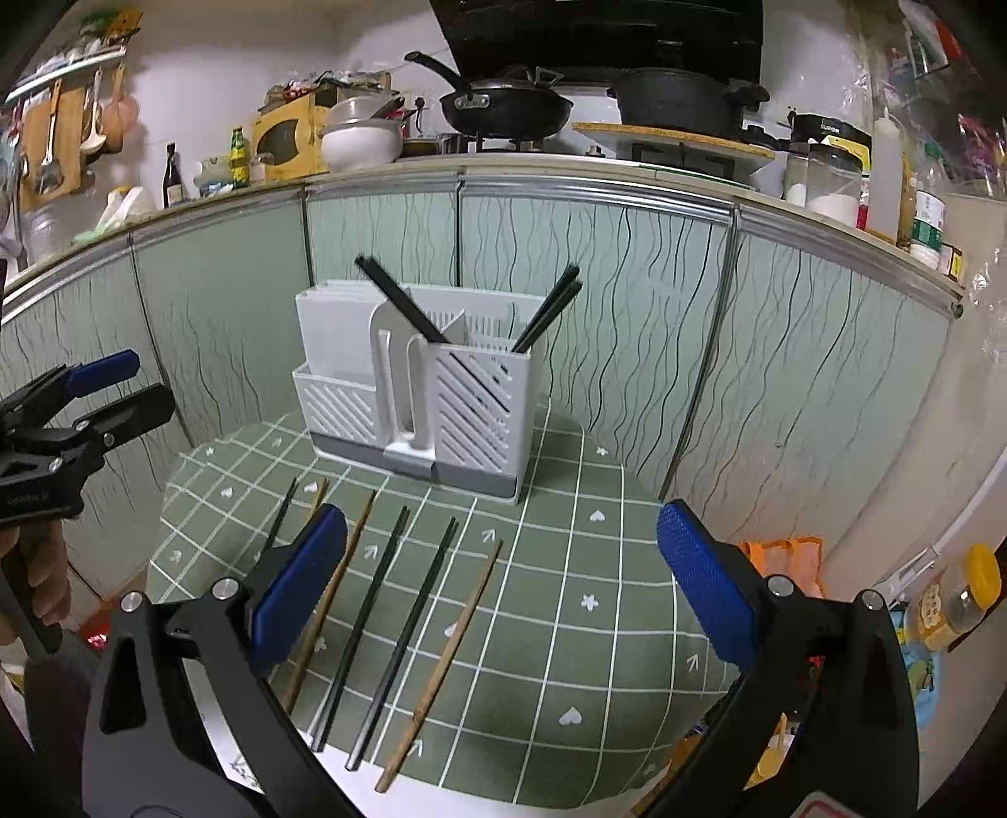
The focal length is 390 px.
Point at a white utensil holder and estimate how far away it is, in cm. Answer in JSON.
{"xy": [438, 413], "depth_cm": 32.8}
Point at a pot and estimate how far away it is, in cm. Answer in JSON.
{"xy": [522, 109], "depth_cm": 66.4}
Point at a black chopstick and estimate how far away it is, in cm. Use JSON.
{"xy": [351, 651], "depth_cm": 22.8}
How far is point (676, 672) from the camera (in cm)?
21.7
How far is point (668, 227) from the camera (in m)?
0.47
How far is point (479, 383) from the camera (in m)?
0.30
